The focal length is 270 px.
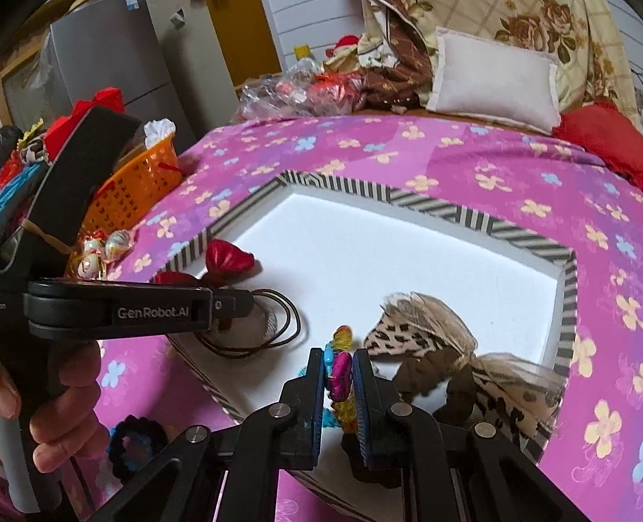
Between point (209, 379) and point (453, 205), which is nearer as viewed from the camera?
point (209, 379)

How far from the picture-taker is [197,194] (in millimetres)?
469

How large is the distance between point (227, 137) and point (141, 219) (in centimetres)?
35.8

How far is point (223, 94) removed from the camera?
1.257 metres

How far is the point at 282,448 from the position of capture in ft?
0.196

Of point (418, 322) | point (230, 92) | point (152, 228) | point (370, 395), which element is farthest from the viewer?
point (230, 92)

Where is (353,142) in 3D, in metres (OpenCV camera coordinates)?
(0.057, -0.220, 0.466)

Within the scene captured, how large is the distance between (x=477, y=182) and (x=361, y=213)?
165 millimetres

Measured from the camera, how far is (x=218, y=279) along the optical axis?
24.0 centimetres

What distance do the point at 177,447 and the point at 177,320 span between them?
0.057m

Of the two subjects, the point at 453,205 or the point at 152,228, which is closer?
the point at 453,205

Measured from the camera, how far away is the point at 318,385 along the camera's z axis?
8.8cm

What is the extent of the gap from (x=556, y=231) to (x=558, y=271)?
84mm

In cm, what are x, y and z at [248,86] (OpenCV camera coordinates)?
(-23.7, -57.0, 72.3)

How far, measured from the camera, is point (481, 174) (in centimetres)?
31.2

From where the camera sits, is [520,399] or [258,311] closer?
[520,399]

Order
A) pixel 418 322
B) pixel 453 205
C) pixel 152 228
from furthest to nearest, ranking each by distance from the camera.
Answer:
pixel 152 228 > pixel 453 205 > pixel 418 322

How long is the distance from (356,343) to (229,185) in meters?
0.380

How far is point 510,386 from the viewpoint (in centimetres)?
9.5

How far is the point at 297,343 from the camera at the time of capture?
0.192m

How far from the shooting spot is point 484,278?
0.193 meters

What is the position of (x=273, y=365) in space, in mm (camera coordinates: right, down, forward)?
(-35, 75, 183)

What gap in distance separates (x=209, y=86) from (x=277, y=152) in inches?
47.85
